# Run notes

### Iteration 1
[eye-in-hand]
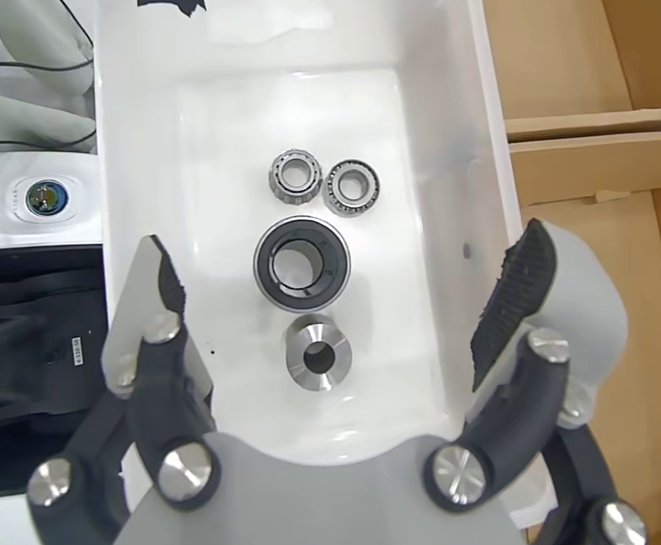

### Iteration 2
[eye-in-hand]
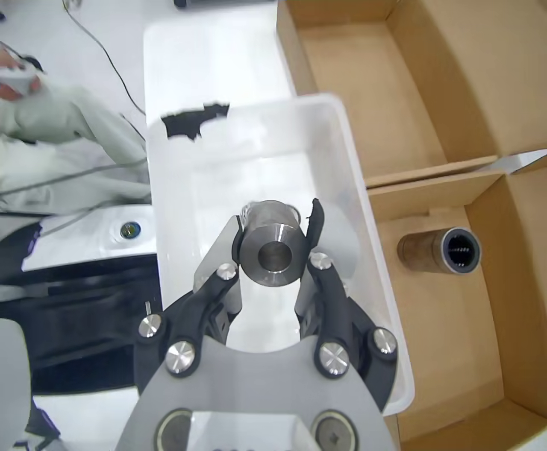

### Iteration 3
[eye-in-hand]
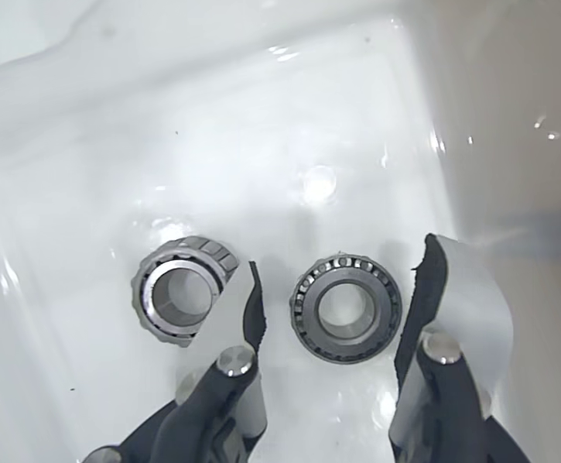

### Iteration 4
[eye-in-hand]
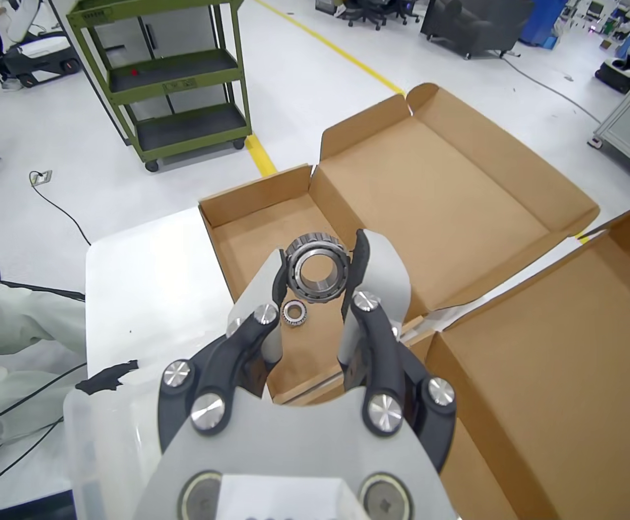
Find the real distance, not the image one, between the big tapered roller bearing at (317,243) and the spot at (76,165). 1962 millimetres
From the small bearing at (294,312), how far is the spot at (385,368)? 291 millimetres
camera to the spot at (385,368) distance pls 66 millimetres
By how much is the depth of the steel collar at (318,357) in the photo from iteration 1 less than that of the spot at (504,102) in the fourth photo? 1751 millimetres
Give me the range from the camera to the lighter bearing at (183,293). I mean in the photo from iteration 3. 135 millimetres
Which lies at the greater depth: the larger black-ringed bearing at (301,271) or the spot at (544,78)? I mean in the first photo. the spot at (544,78)
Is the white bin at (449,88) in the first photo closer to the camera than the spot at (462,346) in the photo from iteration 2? yes
